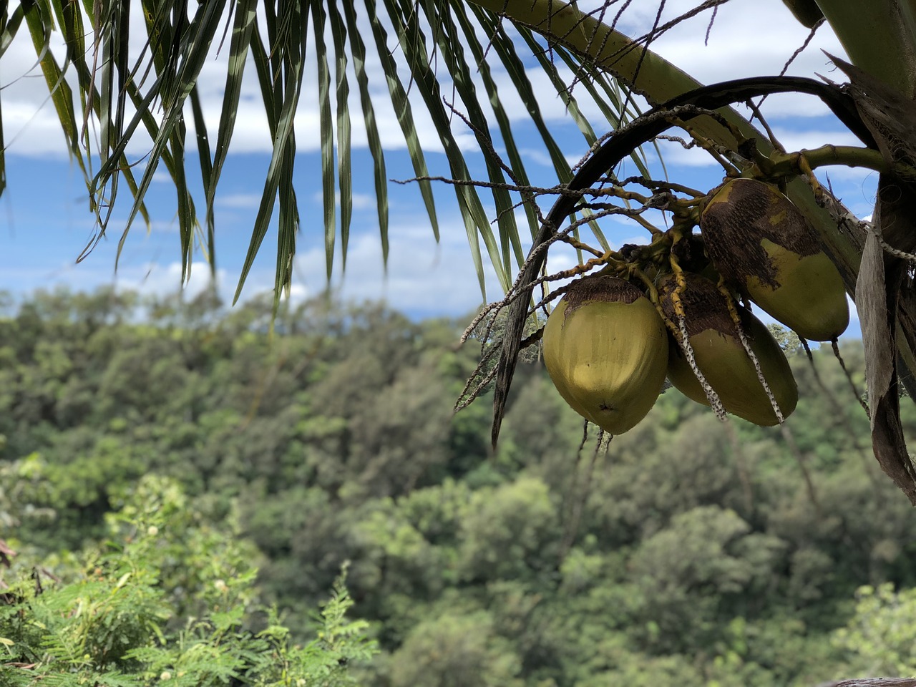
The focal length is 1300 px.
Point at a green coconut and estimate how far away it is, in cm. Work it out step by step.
Position in the image: (605, 351)
Opposite edges: (592, 278), (620, 434)
Apparent span = √((620 - 592)² + (434 - 278)²) = 158 px
True span ≈ 22.7 cm
Distance = focal length · true span / apparent span = 1300 · 22.7 / 158 = 186.8 cm
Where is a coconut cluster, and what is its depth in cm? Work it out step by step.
Position in the image: (700, 316)
Opposite edges: (557, 388), (826, 255)
Apparent span = √((826 - 557)² + (388 - 255)²) = 300 px
True span ≈ 43.0 cm
Distance = focal length · true span / apparent span = 1300 · 43.0 / 300 = 186.3 cm
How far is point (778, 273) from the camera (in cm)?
180.8
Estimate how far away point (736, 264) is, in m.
1.84
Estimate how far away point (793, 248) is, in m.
1.80
